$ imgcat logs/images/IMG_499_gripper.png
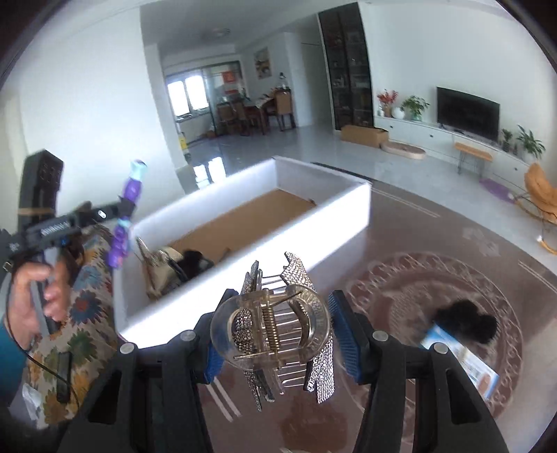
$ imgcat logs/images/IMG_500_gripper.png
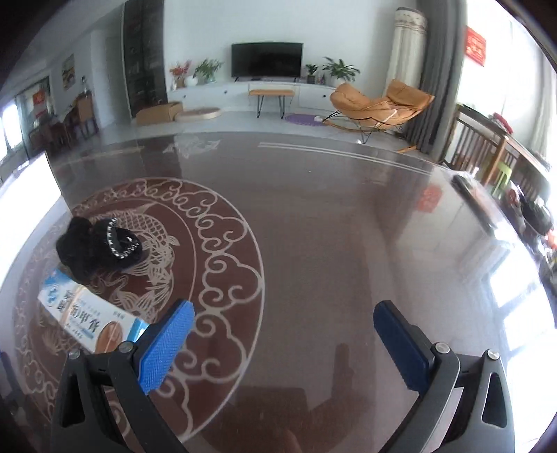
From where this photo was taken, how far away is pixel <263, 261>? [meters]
0.18 m
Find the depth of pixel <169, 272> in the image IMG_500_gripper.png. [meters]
0.16 m
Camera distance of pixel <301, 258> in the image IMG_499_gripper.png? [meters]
0.34 m
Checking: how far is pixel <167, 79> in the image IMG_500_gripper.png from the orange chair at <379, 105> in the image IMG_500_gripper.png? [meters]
2.68 m
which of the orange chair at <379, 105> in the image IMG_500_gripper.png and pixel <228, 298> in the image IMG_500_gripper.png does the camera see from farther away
the orange chair at <379, 105> in the image IMG_500_gripper.png
